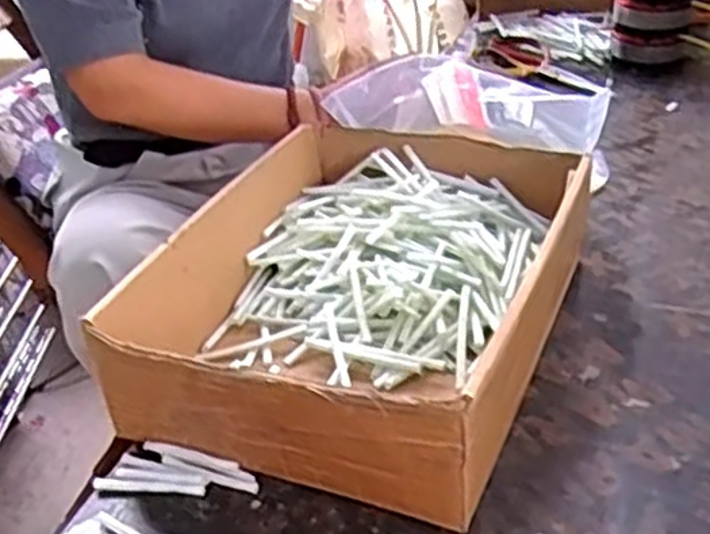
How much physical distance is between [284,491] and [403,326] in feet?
0.487

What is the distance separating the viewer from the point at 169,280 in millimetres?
582

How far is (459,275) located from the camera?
63.0 centimetres

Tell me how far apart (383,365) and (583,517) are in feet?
0.535

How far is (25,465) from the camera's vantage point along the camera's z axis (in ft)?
4.645

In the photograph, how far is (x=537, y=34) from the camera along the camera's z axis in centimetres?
113.1

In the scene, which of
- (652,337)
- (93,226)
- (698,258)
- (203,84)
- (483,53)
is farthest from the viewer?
(483,53)

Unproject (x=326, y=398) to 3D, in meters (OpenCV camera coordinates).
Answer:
(-0.015, 0.068, 0.456)

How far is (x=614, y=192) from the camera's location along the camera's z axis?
794 mm

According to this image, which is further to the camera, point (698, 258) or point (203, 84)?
point (203, 84)

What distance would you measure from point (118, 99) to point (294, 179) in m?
0.238

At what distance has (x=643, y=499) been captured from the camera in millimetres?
495

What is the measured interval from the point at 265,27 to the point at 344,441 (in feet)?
2.158

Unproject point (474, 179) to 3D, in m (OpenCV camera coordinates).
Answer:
(0.095, -0.070, 0.708)

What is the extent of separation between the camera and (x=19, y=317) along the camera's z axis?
4.521 ft

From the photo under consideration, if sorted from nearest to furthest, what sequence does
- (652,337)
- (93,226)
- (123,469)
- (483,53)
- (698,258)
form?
(123,469)
(652,337)
(698,258)
(93,226)
(483,53)

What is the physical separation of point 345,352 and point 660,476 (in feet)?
0.680

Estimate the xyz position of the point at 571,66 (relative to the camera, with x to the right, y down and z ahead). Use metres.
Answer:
(0.255, -0.236, 1.054)

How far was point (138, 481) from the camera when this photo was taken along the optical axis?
1.709 feet

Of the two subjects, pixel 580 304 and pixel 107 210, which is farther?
pixel 107 210

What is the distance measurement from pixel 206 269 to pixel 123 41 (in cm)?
37.9

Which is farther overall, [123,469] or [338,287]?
[338,287]

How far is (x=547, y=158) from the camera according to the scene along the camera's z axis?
0.681m
